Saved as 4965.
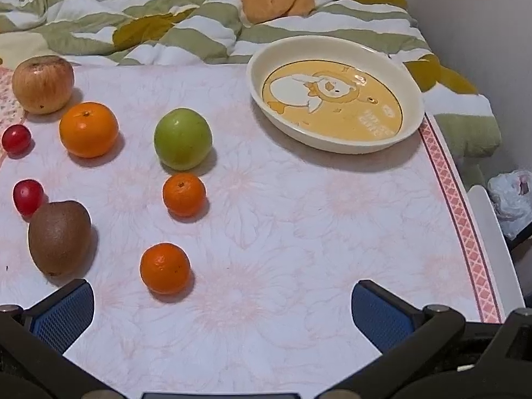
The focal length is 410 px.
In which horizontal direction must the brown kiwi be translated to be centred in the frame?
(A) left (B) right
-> (B)
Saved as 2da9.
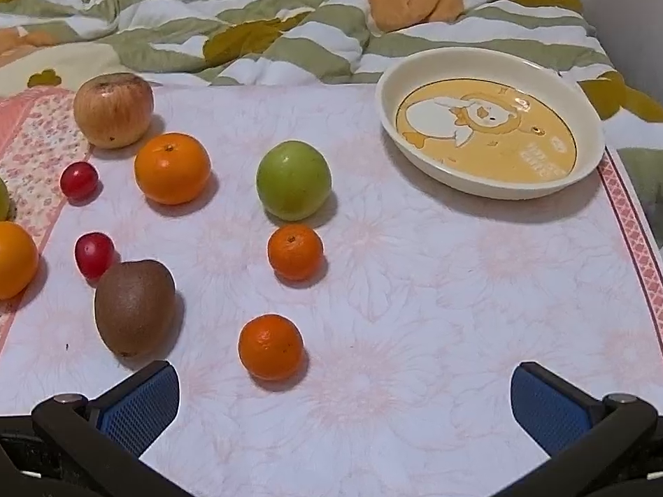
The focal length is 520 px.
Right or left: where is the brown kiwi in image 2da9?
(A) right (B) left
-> (B)
